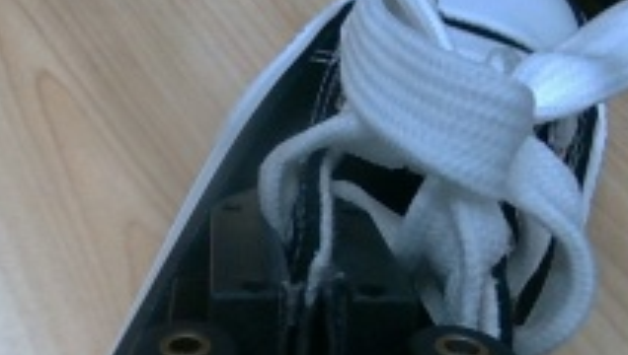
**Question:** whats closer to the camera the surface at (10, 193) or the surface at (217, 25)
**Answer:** the surface at (10, 193)

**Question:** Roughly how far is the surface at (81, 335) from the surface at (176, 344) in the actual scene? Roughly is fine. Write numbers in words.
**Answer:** ten centimetres

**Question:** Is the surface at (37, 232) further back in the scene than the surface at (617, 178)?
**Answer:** no

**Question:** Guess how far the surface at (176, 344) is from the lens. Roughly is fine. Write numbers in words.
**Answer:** seven centimetres

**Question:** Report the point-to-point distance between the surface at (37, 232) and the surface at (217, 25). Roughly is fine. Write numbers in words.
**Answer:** nine centimetres

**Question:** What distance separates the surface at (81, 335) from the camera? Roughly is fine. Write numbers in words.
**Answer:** sixteen centimetres

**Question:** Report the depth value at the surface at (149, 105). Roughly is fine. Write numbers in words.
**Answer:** nineteen centimetres

